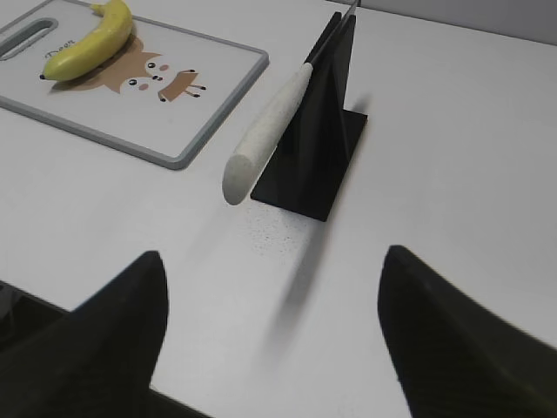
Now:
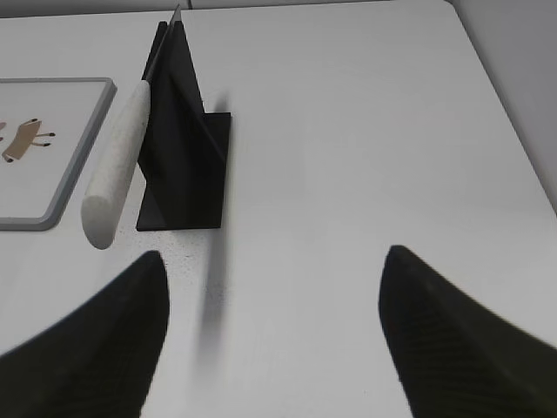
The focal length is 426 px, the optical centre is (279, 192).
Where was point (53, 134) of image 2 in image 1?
[204, 88]
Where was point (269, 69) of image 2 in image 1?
[419, 83]
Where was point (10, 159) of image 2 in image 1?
[164, 99]
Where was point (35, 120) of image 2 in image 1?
[192, 71]
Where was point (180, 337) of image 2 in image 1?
[260, 308]
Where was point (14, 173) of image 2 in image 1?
[163, 112]
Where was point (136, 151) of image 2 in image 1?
[284, 127]
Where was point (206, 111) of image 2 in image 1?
[345, 107]
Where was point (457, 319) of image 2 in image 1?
on the gripper
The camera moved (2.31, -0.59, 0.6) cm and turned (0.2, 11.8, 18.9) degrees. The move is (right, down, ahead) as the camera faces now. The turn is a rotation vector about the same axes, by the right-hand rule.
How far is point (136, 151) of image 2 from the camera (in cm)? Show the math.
Match in image 1: (284, 127)
Lens distortion: small
Without the rotation = (284, 127) rotated by (-0.2, -11.8, -18.9) degrees = (175, 144)
Shift in x = 175 - 136 = 39 px
Pixels from centre = 175 - 279 = -104 px
Depth = (focal length × move right - pixels from centre × move ahead) / shift = (426 × 2.31 - (-104) × 0.6) / 39 = (984.06 - (-62.4)) / 39 = 1046.46 / 39 = 26.8 cm
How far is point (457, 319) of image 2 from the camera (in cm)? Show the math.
Match in image 1: it moves with the camera, so can't triangulate
Estimated depth ≈ 8.2 cm
